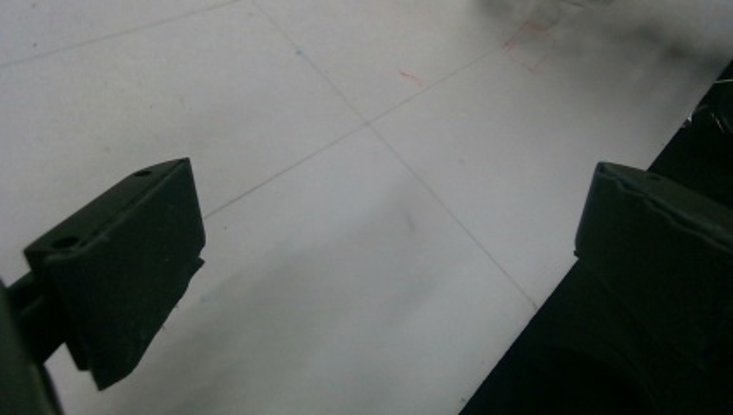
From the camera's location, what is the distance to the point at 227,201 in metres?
0.138

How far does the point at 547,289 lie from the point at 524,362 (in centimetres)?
3.4

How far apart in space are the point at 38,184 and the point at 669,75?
36.6 cm

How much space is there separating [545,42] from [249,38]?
0.184 metres

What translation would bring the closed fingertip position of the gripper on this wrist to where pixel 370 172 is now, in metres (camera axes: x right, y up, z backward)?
(-0.003, 0.011, -0.053)

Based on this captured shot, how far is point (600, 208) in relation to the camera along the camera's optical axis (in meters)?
0.076

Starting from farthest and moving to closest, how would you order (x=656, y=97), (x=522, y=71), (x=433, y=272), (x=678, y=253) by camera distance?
(x=656, y=97), (x=522, y=71), (x=433, y=272), (x=678, y=253)

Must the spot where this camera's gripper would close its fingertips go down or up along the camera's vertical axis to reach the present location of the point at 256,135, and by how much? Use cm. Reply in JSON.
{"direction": "up", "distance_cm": 2.5}

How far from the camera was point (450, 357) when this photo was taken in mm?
135

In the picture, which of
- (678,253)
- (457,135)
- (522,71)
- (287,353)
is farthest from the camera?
(522,71)

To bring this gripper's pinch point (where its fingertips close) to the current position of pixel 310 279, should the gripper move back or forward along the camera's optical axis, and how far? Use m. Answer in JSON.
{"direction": "forward", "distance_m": 0.026}

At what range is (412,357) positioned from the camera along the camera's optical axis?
0.430ft

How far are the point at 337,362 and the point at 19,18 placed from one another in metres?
0.181

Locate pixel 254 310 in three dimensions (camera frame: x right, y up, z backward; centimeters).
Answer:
(-3.7, -3.4, -12.4)

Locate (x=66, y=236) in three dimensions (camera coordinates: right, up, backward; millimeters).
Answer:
(-45, -4, -56)

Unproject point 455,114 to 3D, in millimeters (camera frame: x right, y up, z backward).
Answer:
(45, 47, -190)

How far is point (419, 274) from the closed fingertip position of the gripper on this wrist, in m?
0.051

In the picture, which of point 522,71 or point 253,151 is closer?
point 253,151

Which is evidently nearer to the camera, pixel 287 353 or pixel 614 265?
pixel 614 265

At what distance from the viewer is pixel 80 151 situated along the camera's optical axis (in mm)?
132

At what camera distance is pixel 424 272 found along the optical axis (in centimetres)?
14.7

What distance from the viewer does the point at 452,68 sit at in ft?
0.671

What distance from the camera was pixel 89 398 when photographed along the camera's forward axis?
9.8cm

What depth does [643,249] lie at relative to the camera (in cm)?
6.8

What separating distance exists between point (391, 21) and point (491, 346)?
173mm

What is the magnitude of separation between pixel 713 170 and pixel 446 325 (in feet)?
0.692
